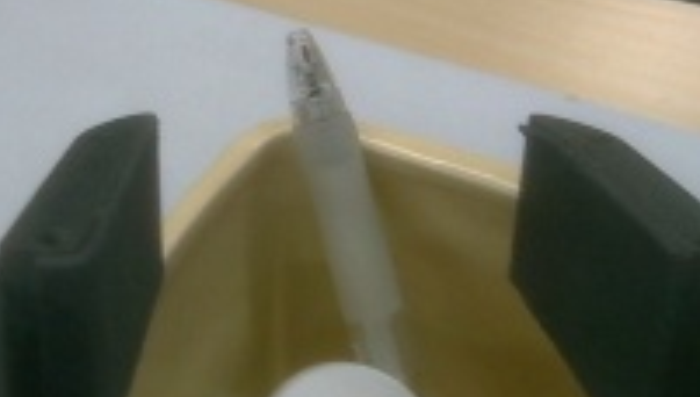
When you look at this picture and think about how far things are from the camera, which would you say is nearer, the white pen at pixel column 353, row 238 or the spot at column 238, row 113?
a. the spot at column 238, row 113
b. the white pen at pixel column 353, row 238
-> b.
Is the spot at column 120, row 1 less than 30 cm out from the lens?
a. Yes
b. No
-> b.
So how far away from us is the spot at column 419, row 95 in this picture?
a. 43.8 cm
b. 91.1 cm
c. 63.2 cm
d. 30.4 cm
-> d.
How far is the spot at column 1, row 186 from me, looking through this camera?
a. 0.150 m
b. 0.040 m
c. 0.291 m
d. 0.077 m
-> c.
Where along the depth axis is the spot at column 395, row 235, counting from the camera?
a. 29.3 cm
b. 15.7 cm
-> b.
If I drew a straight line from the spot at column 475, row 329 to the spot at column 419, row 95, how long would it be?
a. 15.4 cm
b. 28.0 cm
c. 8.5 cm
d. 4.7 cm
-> a.
